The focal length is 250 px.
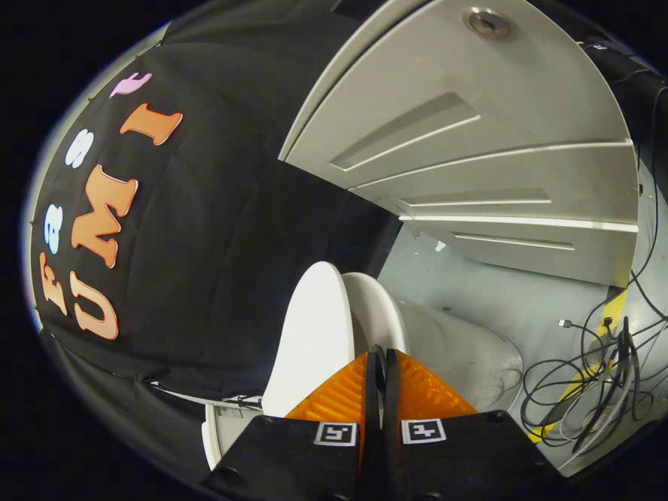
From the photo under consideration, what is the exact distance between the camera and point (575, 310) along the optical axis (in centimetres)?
27.4

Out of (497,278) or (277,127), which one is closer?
(497,278)

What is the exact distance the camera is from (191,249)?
911mm

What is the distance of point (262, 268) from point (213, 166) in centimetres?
54.3

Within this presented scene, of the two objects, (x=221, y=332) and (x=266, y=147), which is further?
(x=221, y=332)

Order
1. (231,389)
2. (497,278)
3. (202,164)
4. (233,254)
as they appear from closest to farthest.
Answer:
(497,278) < (202,164) < (233,254) < (231,389)

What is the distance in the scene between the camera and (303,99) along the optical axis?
90.4cm

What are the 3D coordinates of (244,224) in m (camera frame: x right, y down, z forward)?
(-0.378, -0.122, 0.983)

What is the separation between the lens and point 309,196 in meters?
1.064

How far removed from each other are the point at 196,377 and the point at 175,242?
2.982ft

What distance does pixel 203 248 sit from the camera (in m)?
0.935

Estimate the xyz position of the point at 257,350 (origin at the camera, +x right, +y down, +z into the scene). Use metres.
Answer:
(-0.442, 0.615, 1.213)

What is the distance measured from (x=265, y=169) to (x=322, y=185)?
0.889 feet

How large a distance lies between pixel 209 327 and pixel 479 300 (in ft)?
3.726

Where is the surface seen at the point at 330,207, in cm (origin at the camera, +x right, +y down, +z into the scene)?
(-2.2, -22.6, 112.2)

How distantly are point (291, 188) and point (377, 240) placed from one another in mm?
559

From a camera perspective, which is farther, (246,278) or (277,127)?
(246,278)

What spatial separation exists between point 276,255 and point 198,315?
0.505 m

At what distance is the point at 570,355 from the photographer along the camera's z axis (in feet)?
0.795

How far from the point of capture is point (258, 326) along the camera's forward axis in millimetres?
1156

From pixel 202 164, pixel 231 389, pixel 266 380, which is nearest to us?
pixel 202 164

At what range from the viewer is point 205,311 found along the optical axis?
1008mm

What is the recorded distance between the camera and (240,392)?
1.203 meters
